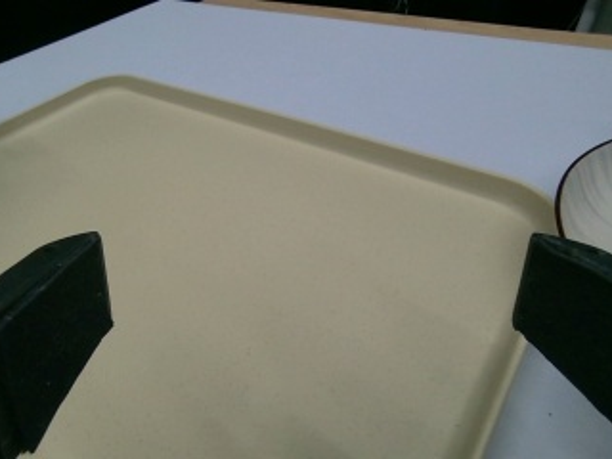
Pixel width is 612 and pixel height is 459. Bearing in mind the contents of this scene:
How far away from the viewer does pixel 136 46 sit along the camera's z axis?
0.446 meters

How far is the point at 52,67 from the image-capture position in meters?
0.425

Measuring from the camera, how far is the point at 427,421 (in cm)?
14.4

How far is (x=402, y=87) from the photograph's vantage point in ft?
1.083

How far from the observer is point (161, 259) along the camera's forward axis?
209 mm

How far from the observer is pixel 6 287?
0.208 feet

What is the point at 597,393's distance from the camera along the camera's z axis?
0.077m

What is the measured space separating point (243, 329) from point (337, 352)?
0.040 metres

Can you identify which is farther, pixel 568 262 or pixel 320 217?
pixel 320 217

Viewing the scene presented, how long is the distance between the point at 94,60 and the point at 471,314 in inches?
17.57

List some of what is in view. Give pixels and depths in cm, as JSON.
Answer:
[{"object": "tray", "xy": [251, 249], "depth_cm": 20.9}]

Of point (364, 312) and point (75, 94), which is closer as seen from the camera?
point (364, 312)

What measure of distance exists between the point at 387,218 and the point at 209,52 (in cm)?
29.8

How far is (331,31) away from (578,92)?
0.768ft

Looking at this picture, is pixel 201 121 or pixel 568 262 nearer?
pixel 568 262

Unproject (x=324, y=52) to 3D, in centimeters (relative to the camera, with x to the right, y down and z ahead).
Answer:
(1.7, -16.6, 39.2)

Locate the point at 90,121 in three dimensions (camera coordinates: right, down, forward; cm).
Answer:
(-17.6, -8.8, 32.5)

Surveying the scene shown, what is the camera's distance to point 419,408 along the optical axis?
148 millimetres
